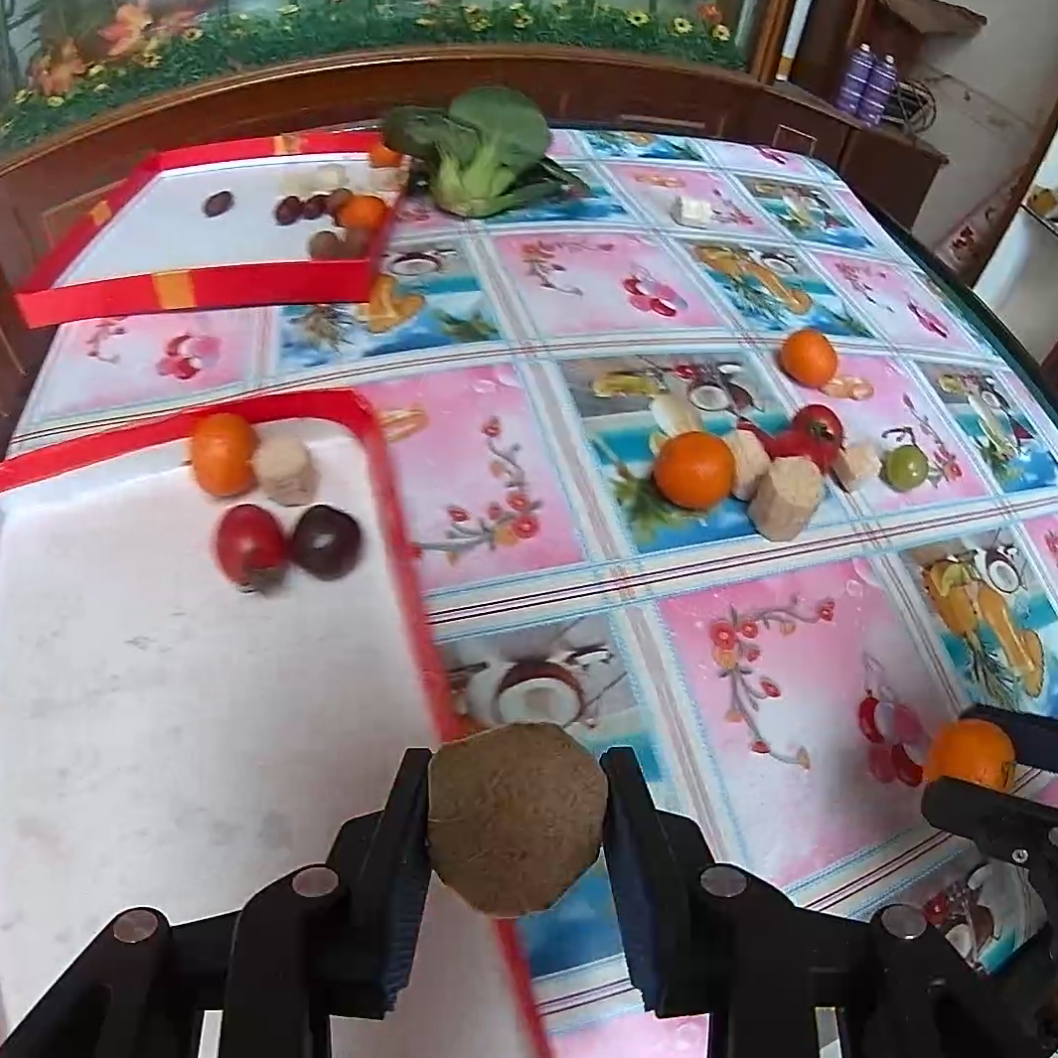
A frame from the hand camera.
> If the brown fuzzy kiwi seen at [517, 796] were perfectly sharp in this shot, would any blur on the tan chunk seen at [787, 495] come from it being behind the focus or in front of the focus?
behind the focus
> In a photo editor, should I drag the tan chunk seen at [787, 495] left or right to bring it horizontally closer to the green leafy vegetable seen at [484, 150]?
left
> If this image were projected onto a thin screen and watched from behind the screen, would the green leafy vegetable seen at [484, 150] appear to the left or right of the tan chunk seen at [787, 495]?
right
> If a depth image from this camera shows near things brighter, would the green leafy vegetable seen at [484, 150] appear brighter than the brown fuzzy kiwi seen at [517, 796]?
no
